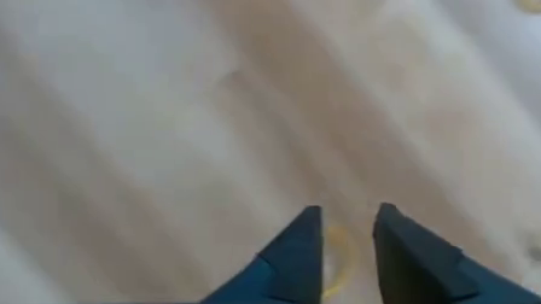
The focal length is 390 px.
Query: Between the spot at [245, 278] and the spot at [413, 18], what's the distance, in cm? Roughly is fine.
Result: 17 centimeters
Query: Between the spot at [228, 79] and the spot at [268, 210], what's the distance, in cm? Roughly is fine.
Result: 6 centimeters
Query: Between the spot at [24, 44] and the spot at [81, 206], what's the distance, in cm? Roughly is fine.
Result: 8 centimeters
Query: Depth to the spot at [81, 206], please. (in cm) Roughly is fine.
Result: 18 centimeters
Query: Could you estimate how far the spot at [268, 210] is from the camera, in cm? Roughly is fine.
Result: 18 centimeters
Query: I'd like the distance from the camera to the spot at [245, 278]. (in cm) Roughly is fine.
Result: 7 centimeters
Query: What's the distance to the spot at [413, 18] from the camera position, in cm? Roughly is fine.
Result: 19 centimeters
